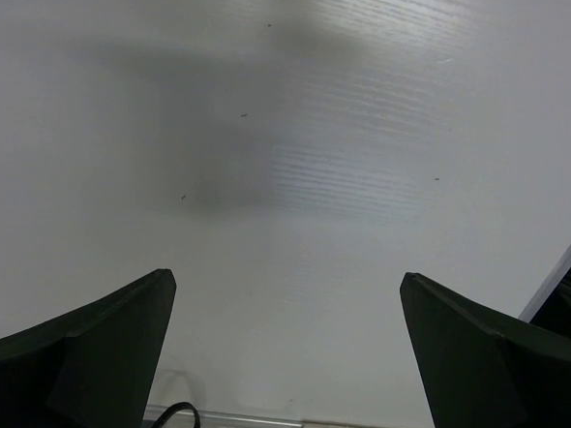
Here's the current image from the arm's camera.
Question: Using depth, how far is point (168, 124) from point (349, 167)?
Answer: 4.3 inches

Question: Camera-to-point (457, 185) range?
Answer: 9.4 inches

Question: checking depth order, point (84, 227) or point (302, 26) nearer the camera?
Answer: point (302, 26)

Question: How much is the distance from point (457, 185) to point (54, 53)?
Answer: 9.5 inches

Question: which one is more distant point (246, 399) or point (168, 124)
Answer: point (246, 399)

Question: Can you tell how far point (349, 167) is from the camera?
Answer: 9.2 inches

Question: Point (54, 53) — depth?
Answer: 7.9 inches

